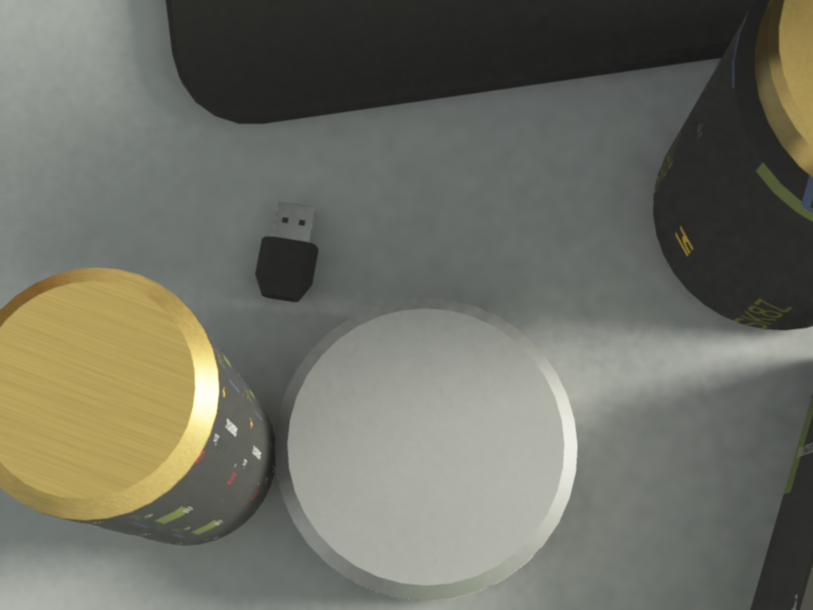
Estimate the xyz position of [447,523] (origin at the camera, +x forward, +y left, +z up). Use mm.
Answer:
(364, -11, -60)

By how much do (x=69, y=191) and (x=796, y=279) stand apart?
8.81 inches

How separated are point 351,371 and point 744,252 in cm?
11.2

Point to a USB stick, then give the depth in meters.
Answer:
(288, 254), 0.406 meters

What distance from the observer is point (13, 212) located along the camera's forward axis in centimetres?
42.0

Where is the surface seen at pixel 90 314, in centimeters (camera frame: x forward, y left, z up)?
(27.5, 6.6, -0.2)

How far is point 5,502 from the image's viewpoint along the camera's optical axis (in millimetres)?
400

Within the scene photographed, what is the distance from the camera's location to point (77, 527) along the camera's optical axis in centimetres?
39.8

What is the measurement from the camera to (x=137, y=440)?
27.0cm

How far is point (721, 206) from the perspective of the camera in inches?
13.54

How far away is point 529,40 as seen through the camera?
16.60 inches

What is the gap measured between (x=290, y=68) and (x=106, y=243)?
3.15 inches

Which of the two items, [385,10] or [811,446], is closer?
[811,446]

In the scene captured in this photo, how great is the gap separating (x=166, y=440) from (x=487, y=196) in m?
0.179

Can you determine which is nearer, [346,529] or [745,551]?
[346,529]

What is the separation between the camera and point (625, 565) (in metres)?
0.396

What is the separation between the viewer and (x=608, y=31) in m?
0.422

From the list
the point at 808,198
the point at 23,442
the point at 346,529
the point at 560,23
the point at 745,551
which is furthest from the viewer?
the point at 560,23
